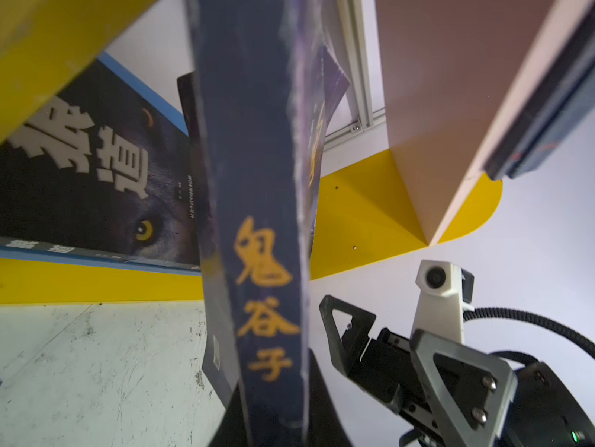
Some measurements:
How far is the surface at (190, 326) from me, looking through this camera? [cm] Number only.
41
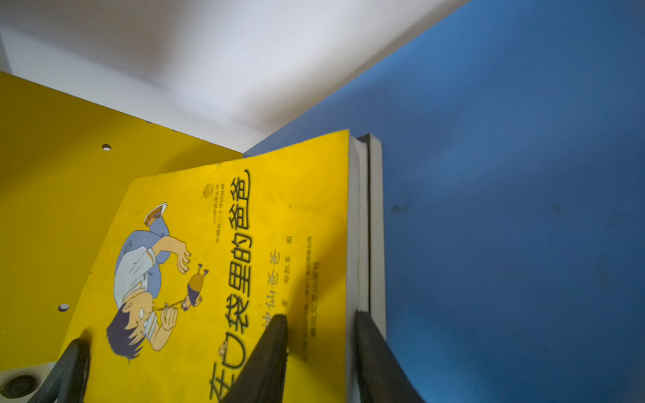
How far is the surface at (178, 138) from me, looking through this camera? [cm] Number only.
25
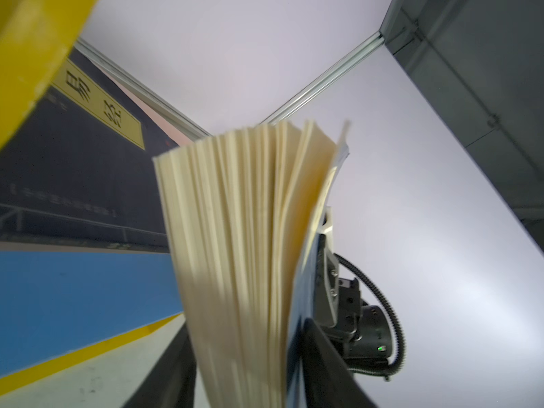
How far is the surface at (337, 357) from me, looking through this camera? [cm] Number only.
7
